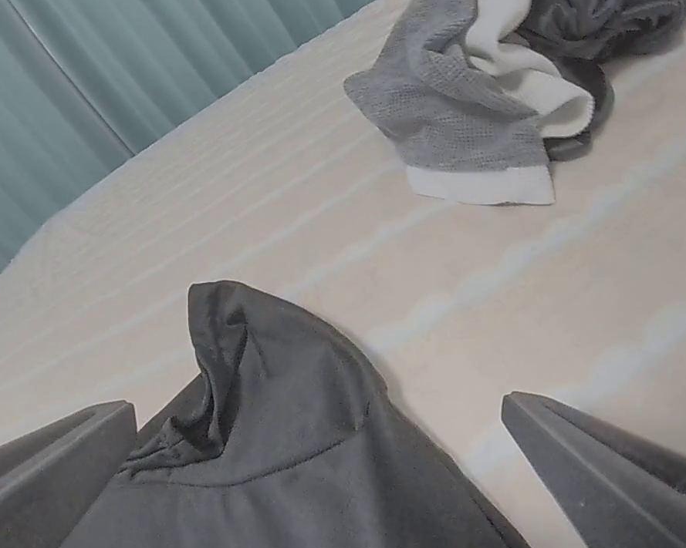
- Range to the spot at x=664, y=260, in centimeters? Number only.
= 16.2
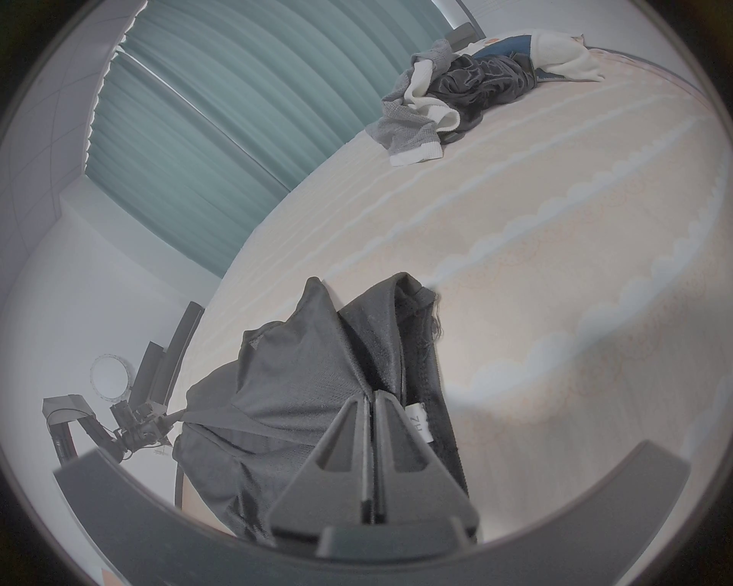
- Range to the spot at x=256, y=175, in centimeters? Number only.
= 139.2
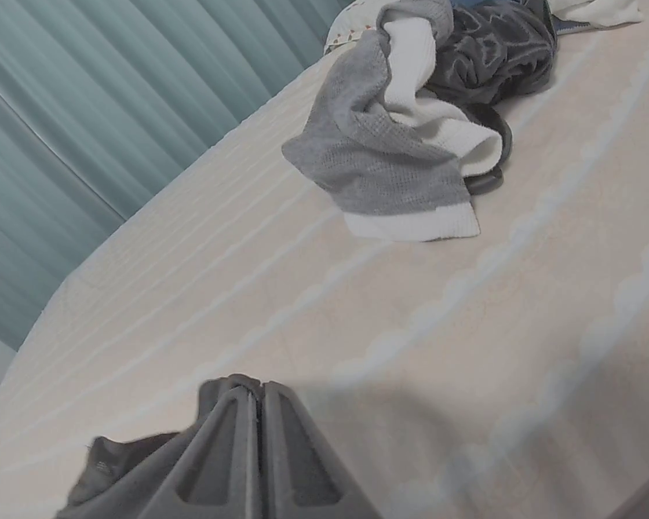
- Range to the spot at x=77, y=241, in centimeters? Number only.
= 133.7
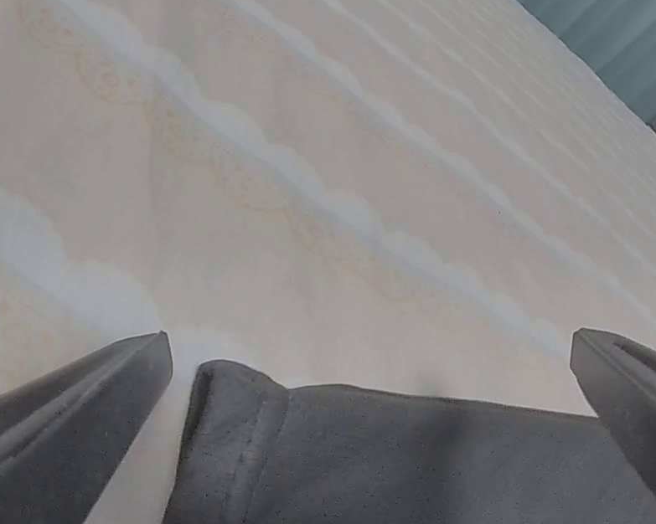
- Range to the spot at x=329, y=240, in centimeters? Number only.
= 15.1
